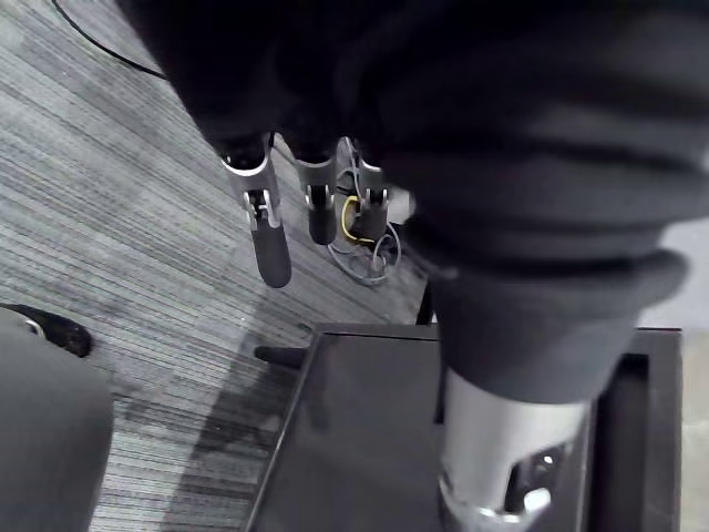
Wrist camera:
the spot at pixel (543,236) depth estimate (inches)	2.4
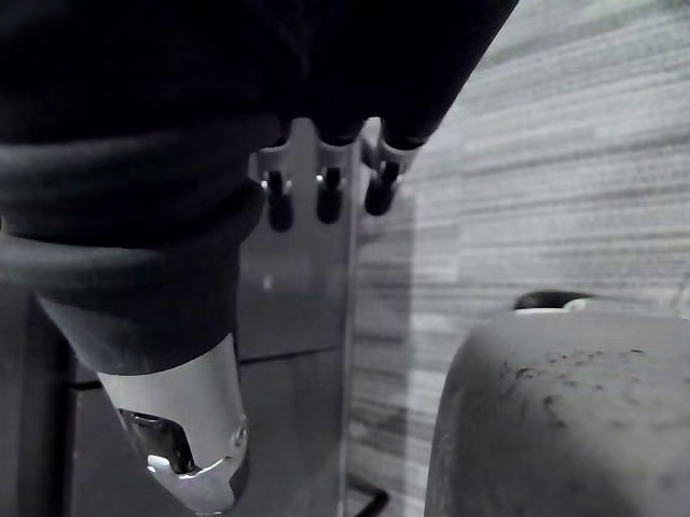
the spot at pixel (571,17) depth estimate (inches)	21.4
